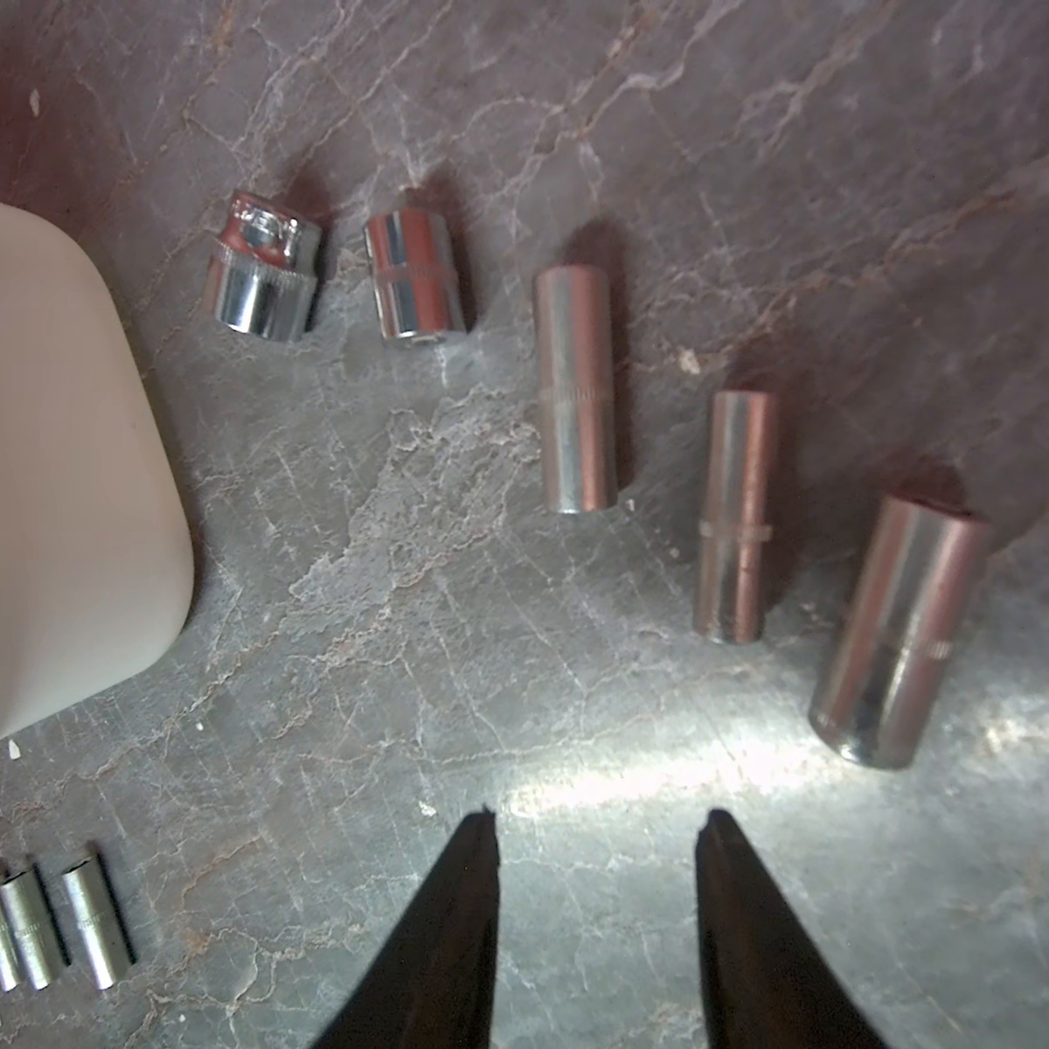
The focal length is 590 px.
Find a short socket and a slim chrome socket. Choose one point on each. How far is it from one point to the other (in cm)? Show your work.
Short socket: at (409, 249), depth ≈ 13.2 cm
Slim chrome socket: at (735, 530), depth ≈ 11.7 cm
Gap in the image plane ≈ 9.0 cm
Depth gap = 13.2 − 11.7 = 1.5 cm
Straight-line distance = √(gap in the image plane² + depth gap²) = √(9.0² + 1.5²) = 9.1 cm
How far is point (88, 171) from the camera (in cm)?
18.9
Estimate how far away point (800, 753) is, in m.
0.133
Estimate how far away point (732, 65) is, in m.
0.118
